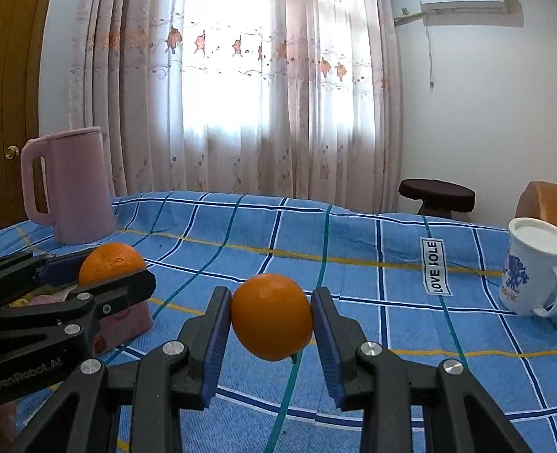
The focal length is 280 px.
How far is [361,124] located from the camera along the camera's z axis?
1966 mm

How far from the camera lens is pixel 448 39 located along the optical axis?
170.4 cm

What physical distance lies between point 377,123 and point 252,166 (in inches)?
46.87

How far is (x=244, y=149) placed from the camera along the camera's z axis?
1374mm

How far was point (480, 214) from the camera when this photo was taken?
192.5 centimetres

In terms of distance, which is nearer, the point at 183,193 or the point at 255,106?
the point at 183,193

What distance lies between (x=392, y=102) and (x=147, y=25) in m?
1.951

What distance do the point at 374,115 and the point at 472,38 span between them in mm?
1224

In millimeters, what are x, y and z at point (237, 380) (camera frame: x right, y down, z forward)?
(-31, 121, 196)

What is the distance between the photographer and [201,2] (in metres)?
0.985

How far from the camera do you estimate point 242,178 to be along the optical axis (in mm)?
1406

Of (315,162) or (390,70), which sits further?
(390,70)

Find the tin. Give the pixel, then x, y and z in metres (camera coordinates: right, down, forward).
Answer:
(124, 324), at (-0.141, 0.091, 0.221)

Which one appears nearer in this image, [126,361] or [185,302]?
[126,361]

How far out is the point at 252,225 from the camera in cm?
44.1

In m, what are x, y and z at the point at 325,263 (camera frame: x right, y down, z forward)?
(0.064, 0.050, 0.376)

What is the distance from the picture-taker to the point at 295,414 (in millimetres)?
166

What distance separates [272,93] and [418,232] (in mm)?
1256
